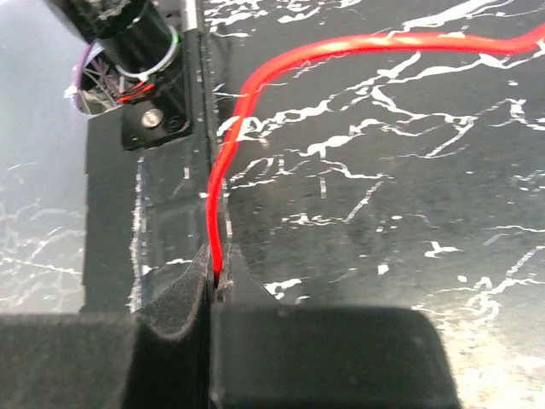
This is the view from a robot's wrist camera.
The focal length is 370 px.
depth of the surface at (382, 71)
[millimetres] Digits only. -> 287
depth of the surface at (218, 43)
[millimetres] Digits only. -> 348
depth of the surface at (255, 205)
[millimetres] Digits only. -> 272
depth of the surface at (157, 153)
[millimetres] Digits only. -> 320
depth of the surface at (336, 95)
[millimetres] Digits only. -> 290
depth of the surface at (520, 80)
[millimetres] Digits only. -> 257
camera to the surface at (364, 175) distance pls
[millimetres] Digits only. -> 260
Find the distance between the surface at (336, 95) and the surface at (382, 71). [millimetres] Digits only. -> 38
